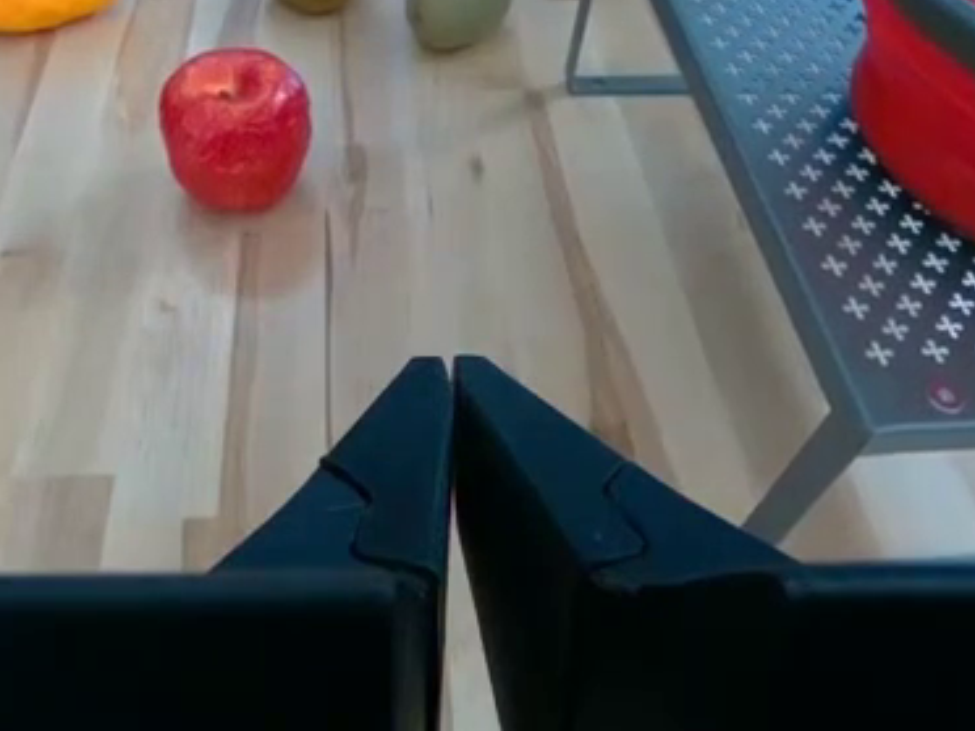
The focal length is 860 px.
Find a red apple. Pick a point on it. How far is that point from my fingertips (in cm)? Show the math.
Where the fingertips would meet: pixel (469, 403), depth ~ 10.9 cm
Red apple: pixel (237, 95), depth ~ 40.8 cm
Forward = object depth - fingertip depth = 40.8 - 10.9 = 29.9 cm
Right of the fingertips ~ -8.1 cm
Down from the fingertips ~ -9.6 cm
Distance = sqrt(forward**2 + right**2 + down**2) = sqrt(29.9**2 + (-8.1)**2 + (-9.6)**2) = 32.4 cm
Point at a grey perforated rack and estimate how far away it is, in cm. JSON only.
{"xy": [971, 357], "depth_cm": 23.1}
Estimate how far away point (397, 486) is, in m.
0.071
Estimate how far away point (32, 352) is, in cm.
38.9
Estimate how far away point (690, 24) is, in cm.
33.4
